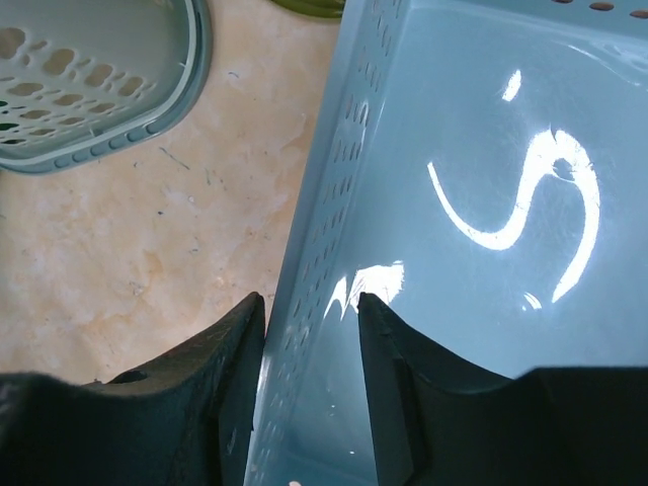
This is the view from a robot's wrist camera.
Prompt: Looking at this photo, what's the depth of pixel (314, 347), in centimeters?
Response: 23.6

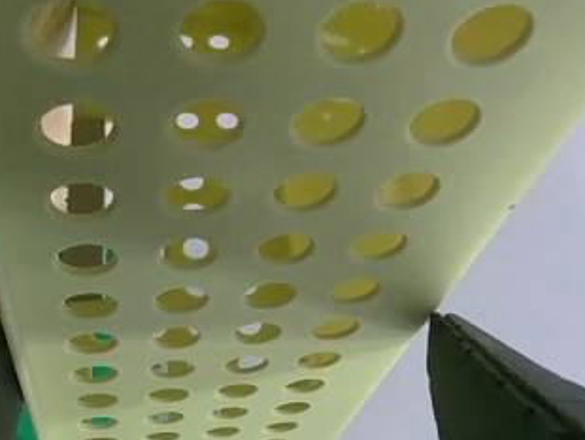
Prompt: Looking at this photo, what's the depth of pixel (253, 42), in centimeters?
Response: 7.8

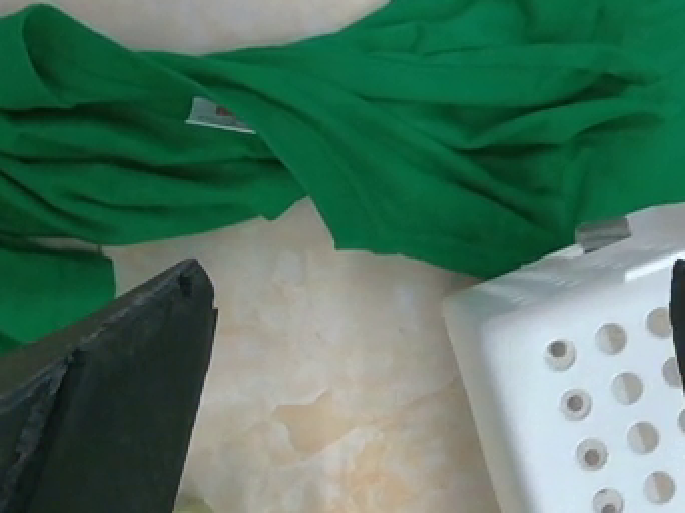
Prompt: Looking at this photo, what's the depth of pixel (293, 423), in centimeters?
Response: 40.7

